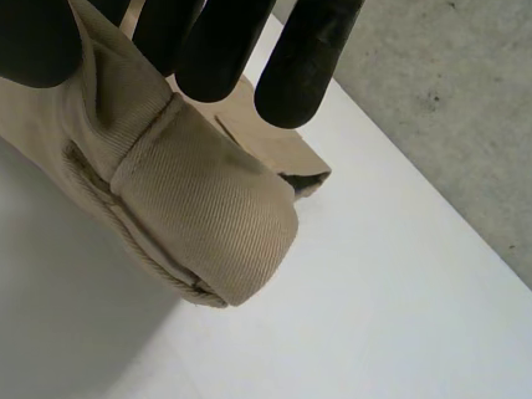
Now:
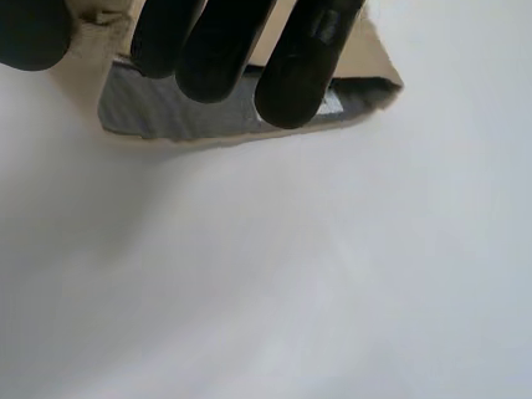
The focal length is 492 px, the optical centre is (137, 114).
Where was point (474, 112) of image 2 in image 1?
[339, 240]
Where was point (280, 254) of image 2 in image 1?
out of view
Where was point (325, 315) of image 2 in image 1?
out of view
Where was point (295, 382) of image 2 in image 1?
out of view
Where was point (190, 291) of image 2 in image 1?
out of view
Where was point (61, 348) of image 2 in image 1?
out of view
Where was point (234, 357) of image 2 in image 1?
out of view
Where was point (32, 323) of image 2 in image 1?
out of view
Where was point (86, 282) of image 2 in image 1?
out of view
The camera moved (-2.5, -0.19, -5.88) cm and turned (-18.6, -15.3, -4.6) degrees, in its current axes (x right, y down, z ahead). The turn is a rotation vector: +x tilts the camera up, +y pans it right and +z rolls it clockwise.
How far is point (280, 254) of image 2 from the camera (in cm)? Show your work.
Same point in image 1: out of view, so can't triangulate
Depth ~ 26.7 cm
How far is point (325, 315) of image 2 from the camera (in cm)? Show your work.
Same point in image 1: out of view, so can't triangulate
Depth ~ 26.4 cm
